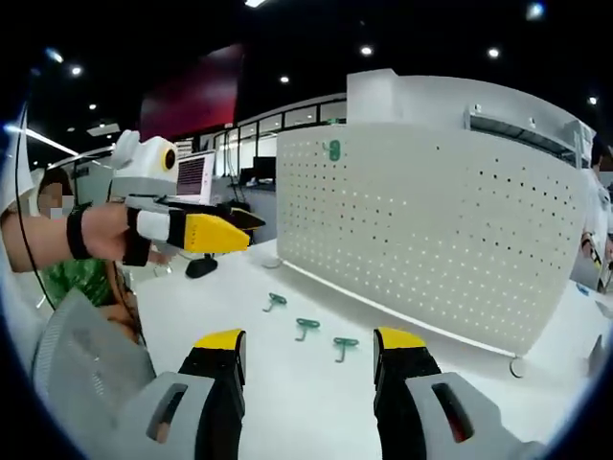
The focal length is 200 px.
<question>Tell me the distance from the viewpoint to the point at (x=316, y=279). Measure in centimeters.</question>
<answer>about 51.5 centimeters</answer>
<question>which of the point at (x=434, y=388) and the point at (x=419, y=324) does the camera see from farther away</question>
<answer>the point at (x=419, y=324)</answer>
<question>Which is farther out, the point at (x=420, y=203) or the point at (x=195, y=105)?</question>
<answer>the point at (x=195, y=105)</answer>
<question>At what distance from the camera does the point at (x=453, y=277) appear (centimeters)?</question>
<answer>about 28.3 centimeters</answer>
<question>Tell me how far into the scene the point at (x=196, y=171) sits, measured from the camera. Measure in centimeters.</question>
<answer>about 72.2 centimeters</answer>
